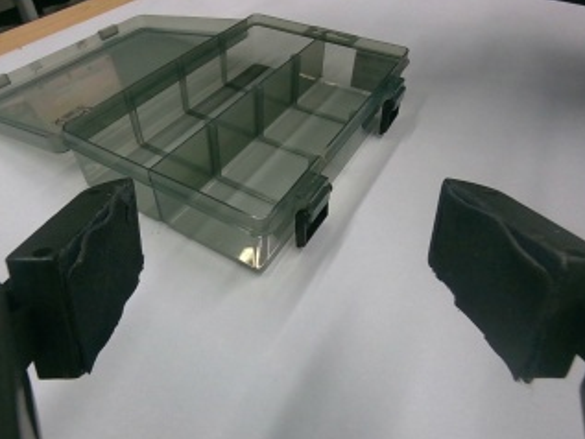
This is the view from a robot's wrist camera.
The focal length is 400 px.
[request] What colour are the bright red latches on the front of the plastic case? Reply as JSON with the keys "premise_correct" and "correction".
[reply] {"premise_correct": false, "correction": "The latches are black, not bright red."}
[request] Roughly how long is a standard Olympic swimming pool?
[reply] 50 metres
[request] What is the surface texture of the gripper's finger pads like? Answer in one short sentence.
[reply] The pads are matte and dark, with uneven, ragged edges.
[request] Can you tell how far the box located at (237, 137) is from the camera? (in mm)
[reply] 249
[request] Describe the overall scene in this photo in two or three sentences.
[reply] An open, see-through plastic case with internal dividers sits on a white surface, its lid folded back to the left. Two dark gripper fingers reach in from the left and right edges of the view. A strip of light brown shows in the top left corner.
